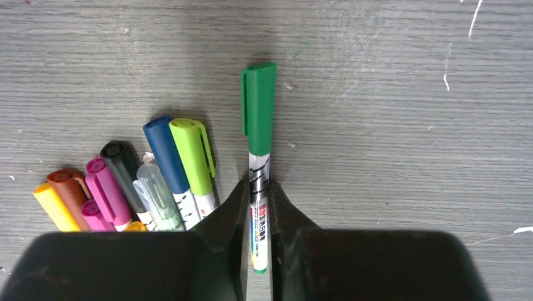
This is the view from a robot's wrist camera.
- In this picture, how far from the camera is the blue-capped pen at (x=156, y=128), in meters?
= 0.120
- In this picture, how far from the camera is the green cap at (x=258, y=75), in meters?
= 0.104
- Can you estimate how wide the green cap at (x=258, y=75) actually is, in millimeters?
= 14
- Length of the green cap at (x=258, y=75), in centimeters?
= 4.0
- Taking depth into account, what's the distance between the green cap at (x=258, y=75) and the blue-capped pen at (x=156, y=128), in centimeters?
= 5.2
